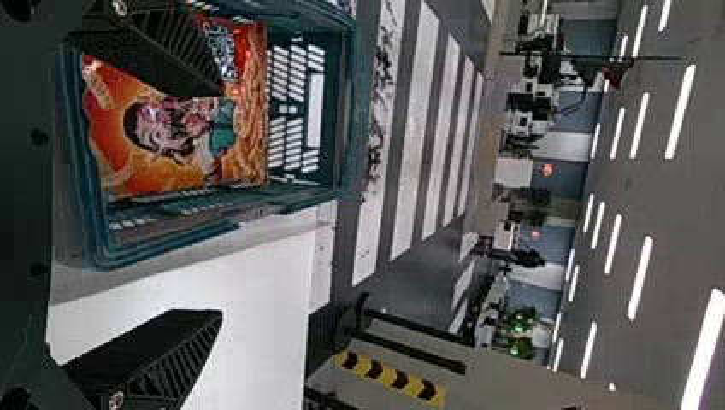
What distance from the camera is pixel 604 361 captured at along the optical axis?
20.851 ft

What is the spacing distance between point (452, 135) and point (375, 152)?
230.0cm

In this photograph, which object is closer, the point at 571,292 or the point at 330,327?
the point at 330,327

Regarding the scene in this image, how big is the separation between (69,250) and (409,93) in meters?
3.120

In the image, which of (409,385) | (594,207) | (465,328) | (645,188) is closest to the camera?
(409,385)

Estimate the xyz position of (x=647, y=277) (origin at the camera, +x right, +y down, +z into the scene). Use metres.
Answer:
(4.013, 1.052, 5.182)

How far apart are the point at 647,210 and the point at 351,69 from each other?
6.971 m

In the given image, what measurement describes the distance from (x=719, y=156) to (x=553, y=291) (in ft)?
38.945

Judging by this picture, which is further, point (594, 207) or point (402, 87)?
point (594, 207)

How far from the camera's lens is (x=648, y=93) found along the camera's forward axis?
6999mm

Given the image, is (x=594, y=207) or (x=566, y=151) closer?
(x=594, y=207)

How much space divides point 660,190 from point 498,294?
688.0 cm

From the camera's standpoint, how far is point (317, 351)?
2.440 meters

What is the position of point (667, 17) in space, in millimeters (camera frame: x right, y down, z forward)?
(5356, -3266, 6463)

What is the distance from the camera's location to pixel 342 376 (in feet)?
8.889

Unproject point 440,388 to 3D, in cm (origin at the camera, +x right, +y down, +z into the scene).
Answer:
(50.1, 120.2, 238.6)

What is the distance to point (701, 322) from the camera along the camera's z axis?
3.480m

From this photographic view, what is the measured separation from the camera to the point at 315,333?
7.824 feet

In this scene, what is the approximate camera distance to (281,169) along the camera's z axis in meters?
0.490

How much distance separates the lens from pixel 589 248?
10.035 m

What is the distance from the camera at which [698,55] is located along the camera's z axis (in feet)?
15.940

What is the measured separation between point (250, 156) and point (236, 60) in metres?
0.092

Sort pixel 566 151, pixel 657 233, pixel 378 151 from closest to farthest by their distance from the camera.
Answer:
pixel 378 151 < pixel 657 233 < pixel 566 151
